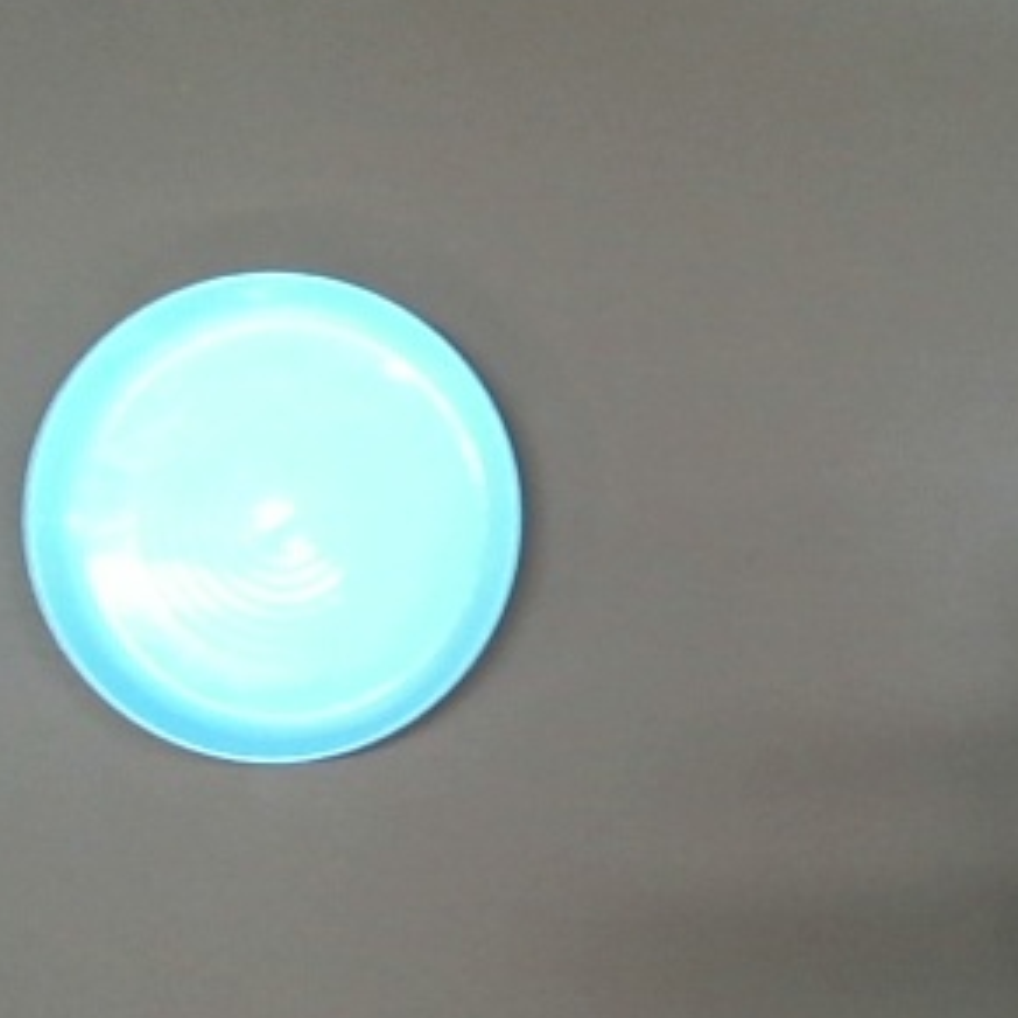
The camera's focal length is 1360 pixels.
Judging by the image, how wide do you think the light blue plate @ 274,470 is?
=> ~0.186 m
